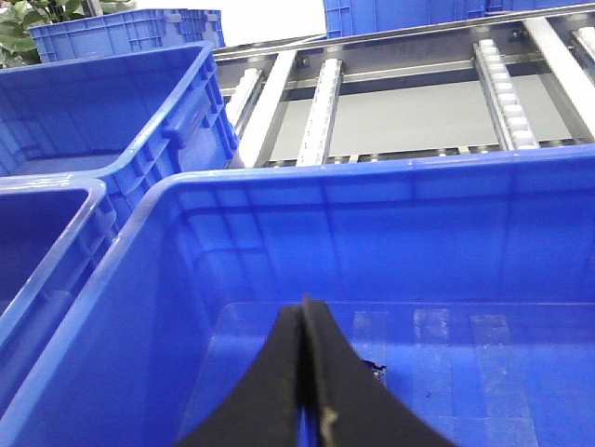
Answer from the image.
larger camera distance the blue crate at (372, 196) or the spot at (381, 325) = The spot at (381, 325)
the spot at (546, 260) depth value = 0.371 m
depth of the spot at (399, 330) = 0.414 m
